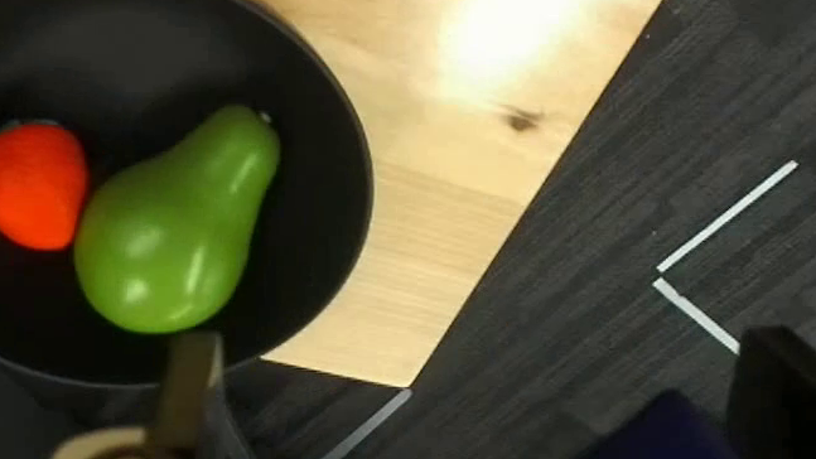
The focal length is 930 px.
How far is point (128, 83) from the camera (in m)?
0.368
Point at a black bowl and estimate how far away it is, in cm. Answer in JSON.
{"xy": [97, 28], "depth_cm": 35.0}
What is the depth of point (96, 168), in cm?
38.7
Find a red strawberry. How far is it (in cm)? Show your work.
Location: (25, 185)
Edge pixels: (27, 122), (27, 249)
Apparent size = 249 - 122 = 127 px
Actual size ~ 5.0 cm
Depth = focal length * actual size / apparent size = 930 * 5.0 / 127 = 36.6 cm
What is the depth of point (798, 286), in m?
1.485
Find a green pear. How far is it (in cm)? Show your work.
Location: (175, 230)
Edge pixels: (134, 332), (201, 124)
Apparent size = sqrt((201 - 134)**2 + (332 - 124)**2) = 219 px
Actual size ~ 8.8 cm
Depth = focal length * actual size / apparent size = 930 * 8.8 / 219 = 37.4 cm
